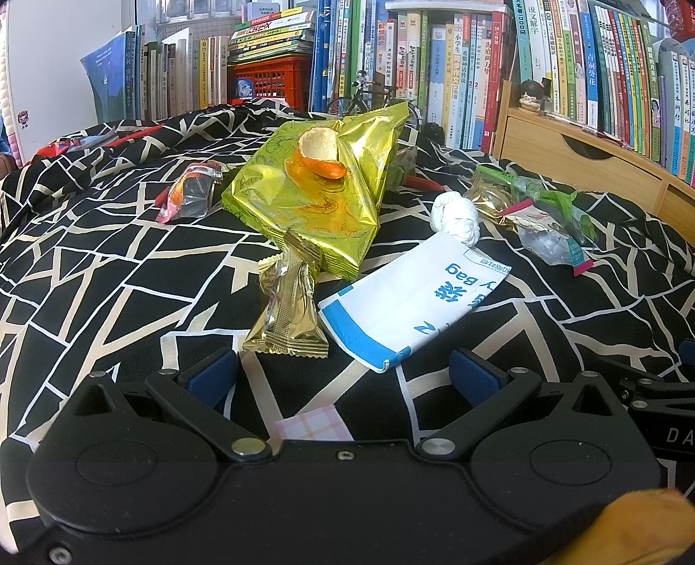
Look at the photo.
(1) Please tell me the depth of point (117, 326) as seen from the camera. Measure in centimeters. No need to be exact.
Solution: 16 centimeters.
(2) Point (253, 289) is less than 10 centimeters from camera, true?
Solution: No.
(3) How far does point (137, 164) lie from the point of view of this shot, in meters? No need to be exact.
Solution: 0.40 meters.
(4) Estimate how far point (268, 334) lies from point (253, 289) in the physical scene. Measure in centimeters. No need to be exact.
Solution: 5 centimeters.
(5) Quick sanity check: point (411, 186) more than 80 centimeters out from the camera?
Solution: No.
